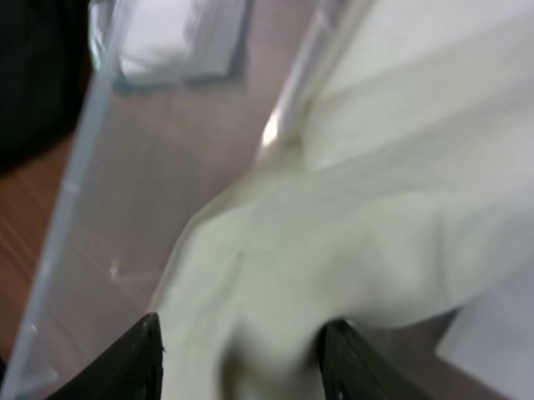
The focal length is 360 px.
To blur out the part of the white garment at (493, 93) for privacy, which half of the image should I blur, right or left? Return JSON.

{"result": "right"}

Suppose a robot drags the black cloth at (6, 99) a little to the left. Relative to the image, is that away from the centre or toward the centre? Return JSON.

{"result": "away from the centre"}

